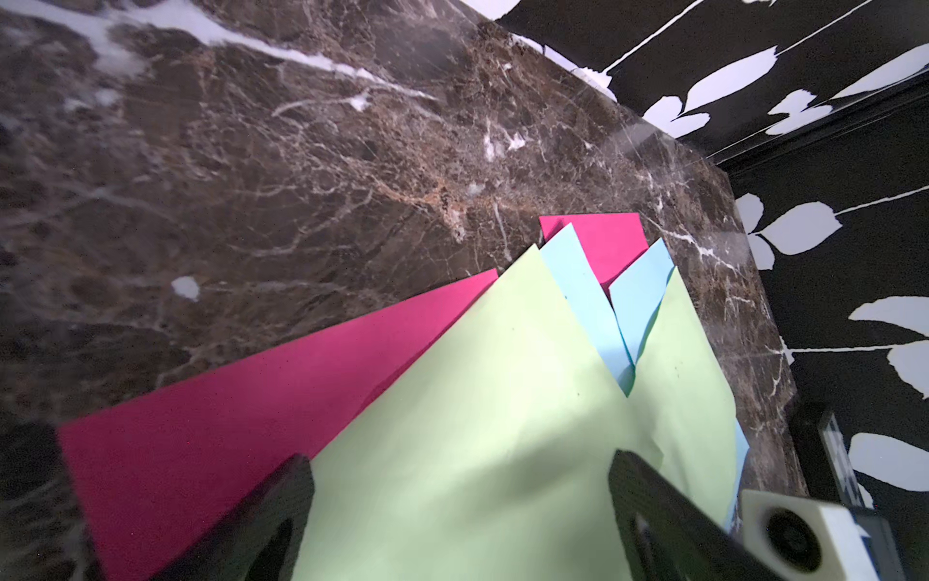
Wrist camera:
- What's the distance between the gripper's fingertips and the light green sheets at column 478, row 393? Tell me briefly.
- Roughly 1.8 inches.
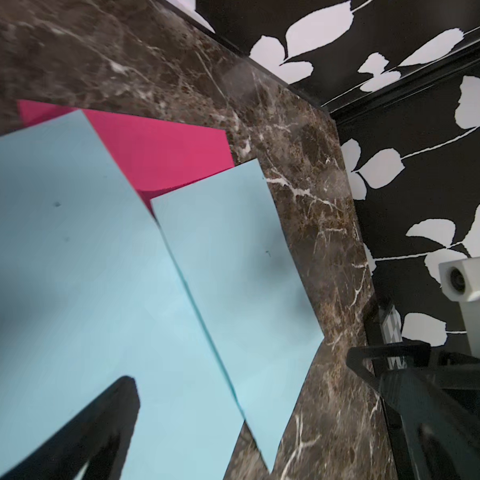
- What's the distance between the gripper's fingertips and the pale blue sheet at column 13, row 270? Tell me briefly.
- Roughly 4.4 inches.
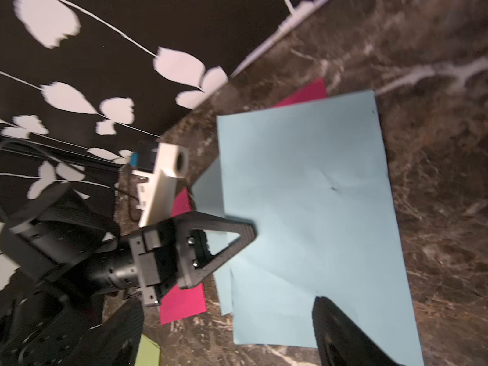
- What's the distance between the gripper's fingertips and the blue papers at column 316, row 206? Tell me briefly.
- Roughly 5.5 inches.
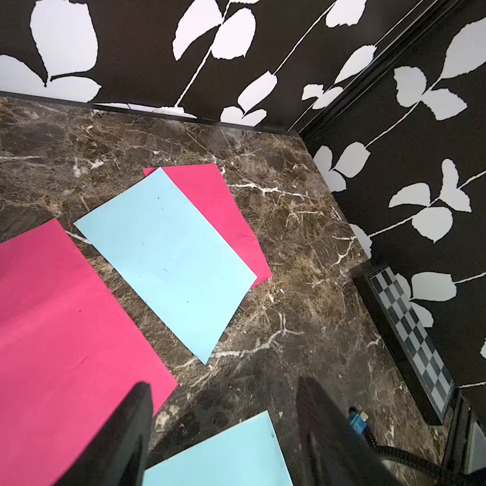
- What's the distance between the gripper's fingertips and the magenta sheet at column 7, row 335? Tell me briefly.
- Roughly 8.8 inches.
